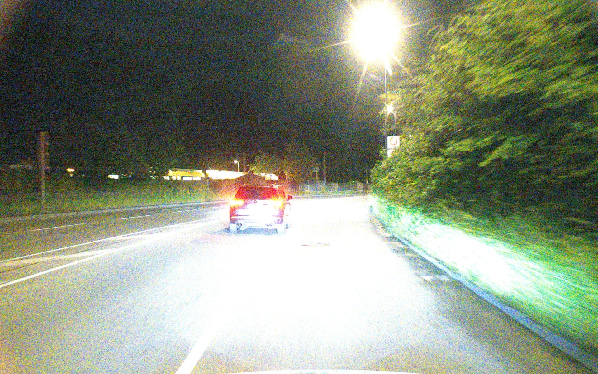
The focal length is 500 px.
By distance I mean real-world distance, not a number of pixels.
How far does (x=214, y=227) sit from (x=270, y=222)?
4.63 meters

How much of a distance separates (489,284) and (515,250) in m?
1.23

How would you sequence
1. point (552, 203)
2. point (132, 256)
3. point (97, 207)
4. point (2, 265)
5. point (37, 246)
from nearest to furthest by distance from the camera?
point (552, 203), point (2, 265), point (132, 256), point (37, 246), point (97, 207)

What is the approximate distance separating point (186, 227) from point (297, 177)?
55.0 m

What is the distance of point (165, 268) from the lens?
377 inches

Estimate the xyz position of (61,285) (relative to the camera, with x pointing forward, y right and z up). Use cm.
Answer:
(808, -389, -156)

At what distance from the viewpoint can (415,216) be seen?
532 inches

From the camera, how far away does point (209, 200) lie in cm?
4333

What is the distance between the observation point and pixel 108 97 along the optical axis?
200ft

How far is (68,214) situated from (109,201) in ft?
14.1

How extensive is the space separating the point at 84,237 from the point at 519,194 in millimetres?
12372

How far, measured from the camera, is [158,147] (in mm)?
43326

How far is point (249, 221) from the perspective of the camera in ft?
49.2

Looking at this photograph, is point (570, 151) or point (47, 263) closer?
point (570, 151)

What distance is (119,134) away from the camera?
33595 millimetres

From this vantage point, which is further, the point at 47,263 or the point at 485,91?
the point at 47,263

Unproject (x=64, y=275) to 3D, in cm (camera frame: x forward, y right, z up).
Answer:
(886, -421, -153)

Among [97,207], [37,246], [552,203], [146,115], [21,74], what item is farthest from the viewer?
[146,115]

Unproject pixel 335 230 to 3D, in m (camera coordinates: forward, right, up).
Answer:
(18.24, 1.15, -1.61)

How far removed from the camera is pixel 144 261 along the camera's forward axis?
34.5 feet

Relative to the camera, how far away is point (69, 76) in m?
65.4

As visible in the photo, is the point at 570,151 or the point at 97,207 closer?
the point at 570,151

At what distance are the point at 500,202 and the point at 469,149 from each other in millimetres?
1857
